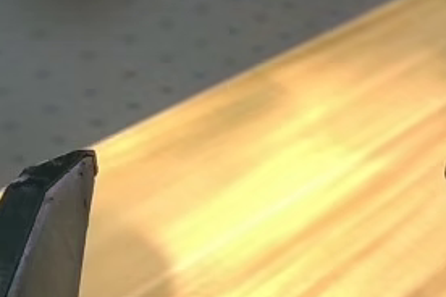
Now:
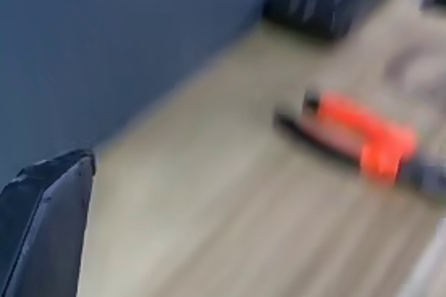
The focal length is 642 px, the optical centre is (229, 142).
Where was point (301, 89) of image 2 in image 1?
out of view
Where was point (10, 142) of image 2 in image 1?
[200, 25]
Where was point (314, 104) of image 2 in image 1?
out of view
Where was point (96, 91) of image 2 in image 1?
out of view
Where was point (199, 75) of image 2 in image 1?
[398, 0]
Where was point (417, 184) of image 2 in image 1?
out of view
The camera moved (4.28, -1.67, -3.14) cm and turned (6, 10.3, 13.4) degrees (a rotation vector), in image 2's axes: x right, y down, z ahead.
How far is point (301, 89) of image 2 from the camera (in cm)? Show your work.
In image 1: out of view, so can't triangulate
Depth ~ 53.3 cm
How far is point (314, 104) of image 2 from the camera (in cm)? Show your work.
In image 1: out of view, so can't triangulate
Depth ~ 50.2 cm
